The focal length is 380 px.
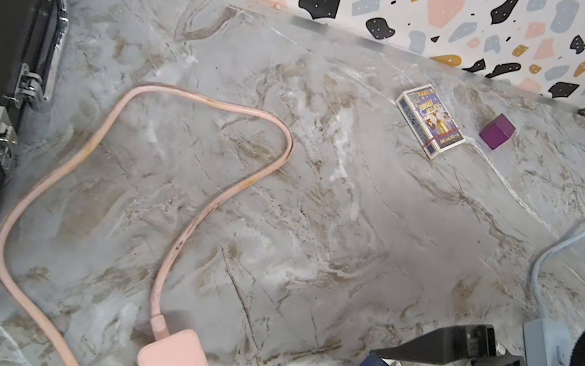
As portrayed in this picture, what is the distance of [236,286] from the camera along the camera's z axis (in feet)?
1.057

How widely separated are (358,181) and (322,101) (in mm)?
101

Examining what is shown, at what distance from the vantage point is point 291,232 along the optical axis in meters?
0.368

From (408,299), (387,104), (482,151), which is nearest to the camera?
(408,299)

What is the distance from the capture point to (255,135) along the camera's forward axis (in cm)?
40.4

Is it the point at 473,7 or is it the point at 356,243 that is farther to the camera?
the point at 473,7

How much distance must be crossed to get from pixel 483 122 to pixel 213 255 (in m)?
0.459

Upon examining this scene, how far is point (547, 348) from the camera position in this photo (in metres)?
0.396

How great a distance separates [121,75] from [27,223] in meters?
0.156

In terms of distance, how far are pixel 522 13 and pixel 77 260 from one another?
642mm

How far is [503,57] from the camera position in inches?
25.51

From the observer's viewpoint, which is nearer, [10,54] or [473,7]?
[10,54]

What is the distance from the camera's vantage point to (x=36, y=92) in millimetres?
293

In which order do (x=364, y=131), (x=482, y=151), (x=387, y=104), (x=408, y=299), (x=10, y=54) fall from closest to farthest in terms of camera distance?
(x=10, y=54), (x=408, y=299), (x=364, y=131), (x=387, y=104), (x=482, y=151)

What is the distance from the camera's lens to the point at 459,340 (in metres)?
0.239

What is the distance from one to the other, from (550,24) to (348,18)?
0.310 metres

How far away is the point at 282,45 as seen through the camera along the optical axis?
482 mm

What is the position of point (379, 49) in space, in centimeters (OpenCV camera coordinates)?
(12.3, -17.3, 57.2)

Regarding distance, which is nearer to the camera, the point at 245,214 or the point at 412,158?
the point at 245,214

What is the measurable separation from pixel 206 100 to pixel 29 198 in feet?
0.584

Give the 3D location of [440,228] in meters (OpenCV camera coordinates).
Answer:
(0.177, 0.054, 0.452)

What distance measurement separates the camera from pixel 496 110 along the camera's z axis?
0.611 metres

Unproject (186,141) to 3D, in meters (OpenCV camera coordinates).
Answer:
(-0.102, -0.034, 0.369)
